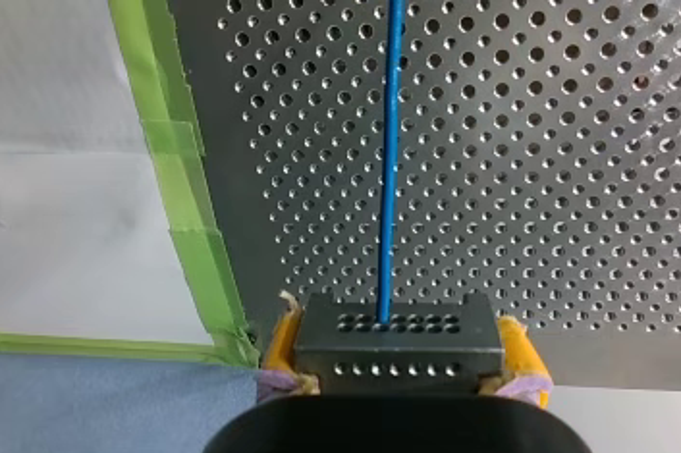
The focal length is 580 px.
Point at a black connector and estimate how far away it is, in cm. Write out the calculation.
Location: (396, 338)
Edge pixels: (294, 344), (500, 344)
Apparent span = 500 - 294 = 206 px
Actual span: about 4.1 cm
Depth = focal length * actual span / apparent span = 580 * 4.1 / 206 = 11.5 cm
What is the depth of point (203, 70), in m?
0.38
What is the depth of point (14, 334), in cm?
58.6
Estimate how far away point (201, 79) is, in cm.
38.7
